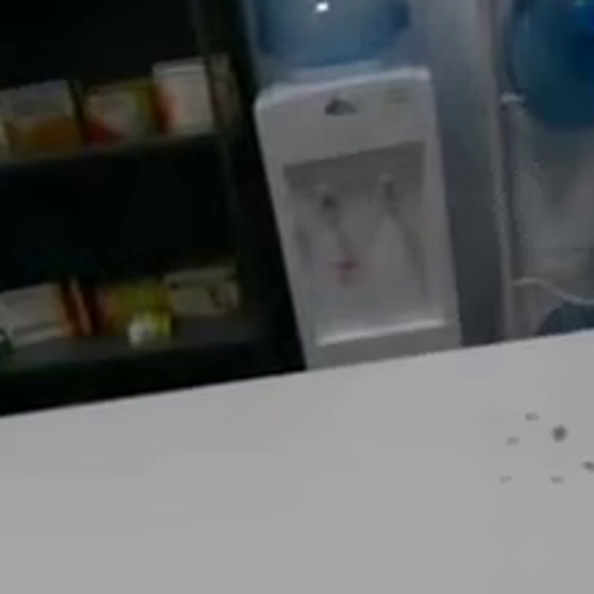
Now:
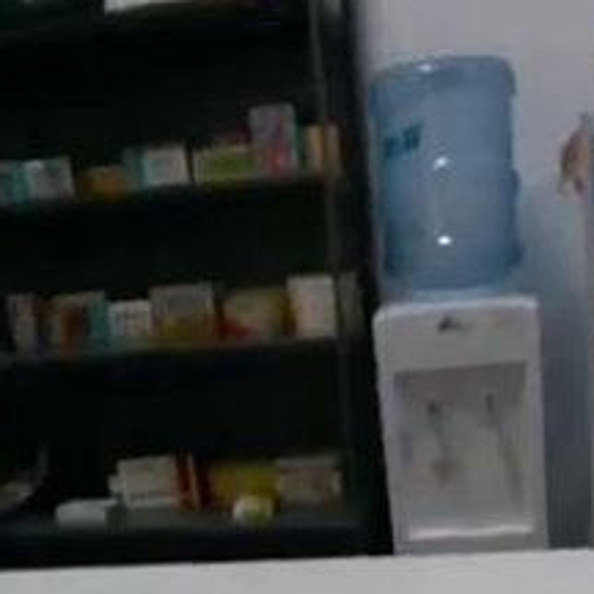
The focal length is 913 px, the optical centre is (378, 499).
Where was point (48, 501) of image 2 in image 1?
out of view
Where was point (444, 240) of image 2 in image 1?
[321, 7]
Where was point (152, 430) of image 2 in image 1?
[26, 255]
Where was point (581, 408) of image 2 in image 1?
[482, 188]
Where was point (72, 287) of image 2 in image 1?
out of view
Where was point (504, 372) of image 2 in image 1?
[401, 155]
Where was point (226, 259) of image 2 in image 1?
[74, 47]
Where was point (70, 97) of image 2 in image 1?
out of view
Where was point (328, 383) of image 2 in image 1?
[212, 184]
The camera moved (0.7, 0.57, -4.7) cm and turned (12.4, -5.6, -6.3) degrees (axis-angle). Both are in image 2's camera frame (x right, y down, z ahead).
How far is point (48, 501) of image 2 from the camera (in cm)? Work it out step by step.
In image 1: out of view, so can't triangulate
Depth by eye: about 218.1 cm
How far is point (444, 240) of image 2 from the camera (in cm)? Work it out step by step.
In image 1: (321, 7)
Lens distortion: small
Without the rotation = (321, 7) rotated by (-12.4, 5.6, 6.3) degrees = (451, 240)
Disparity in x = 451 - 444 = 7 px, too small to triangulate
Depth by eye: about 166.0 cm
